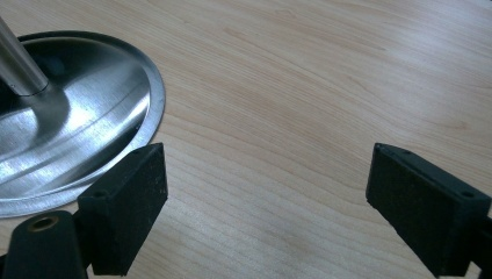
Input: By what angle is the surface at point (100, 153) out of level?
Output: about 1°
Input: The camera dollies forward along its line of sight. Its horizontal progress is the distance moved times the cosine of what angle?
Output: about 57°
